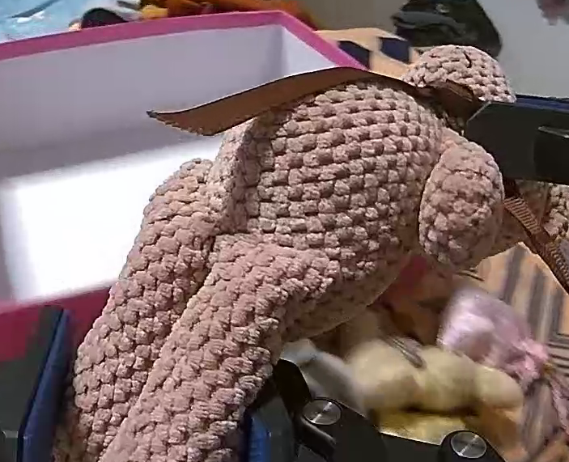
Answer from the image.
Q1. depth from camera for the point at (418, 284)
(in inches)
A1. 14.3 inches.

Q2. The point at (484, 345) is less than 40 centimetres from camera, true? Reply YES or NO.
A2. YES.

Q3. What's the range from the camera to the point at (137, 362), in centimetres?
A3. 9.0 centimetres.

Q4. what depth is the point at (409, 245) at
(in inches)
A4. 4.2 inches.

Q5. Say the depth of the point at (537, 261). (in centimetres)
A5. 41.3 centimetres.

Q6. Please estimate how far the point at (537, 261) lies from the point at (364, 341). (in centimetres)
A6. 22.9 centimetres.

